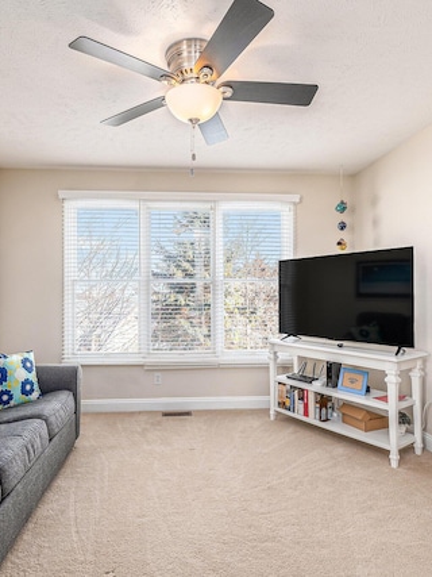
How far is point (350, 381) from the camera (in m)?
3.100
